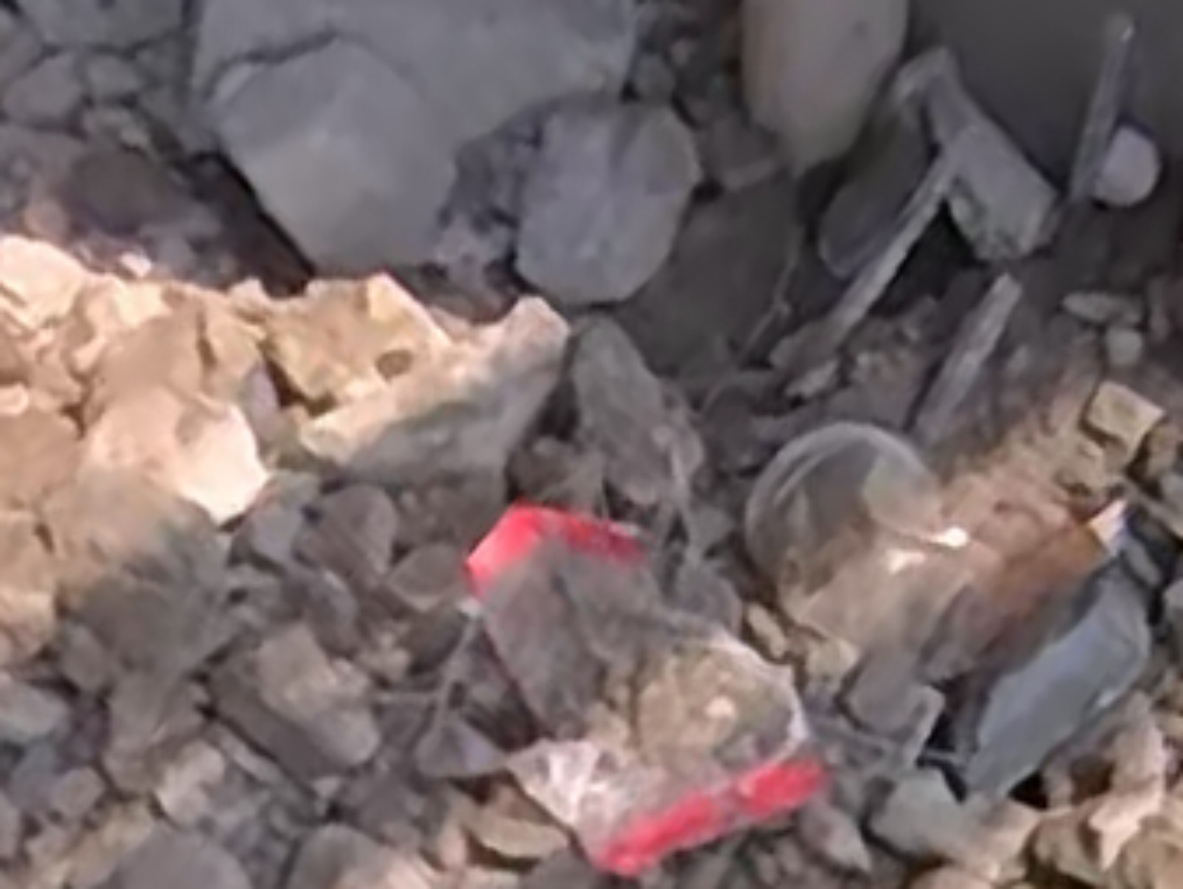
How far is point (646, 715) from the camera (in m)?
0.78
